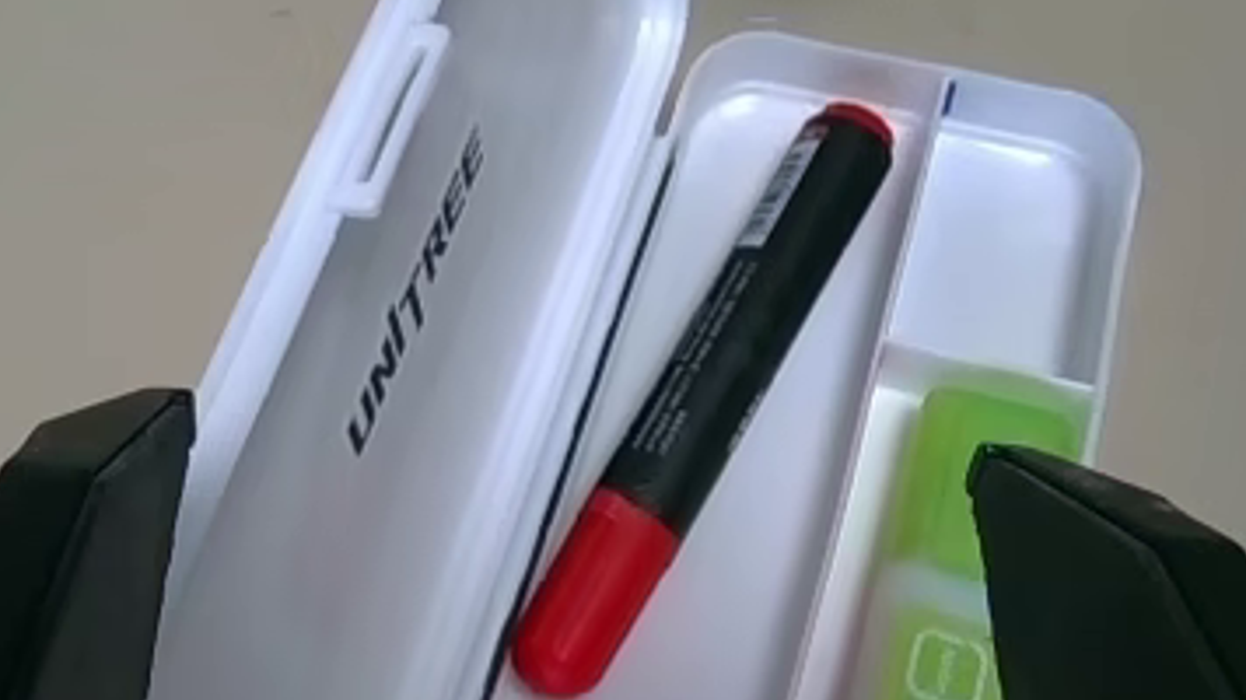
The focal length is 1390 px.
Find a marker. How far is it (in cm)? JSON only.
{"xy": [666, 467], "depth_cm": 23.3}
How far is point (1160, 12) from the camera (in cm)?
27.8
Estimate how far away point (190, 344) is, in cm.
27.0
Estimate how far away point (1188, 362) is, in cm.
24.5
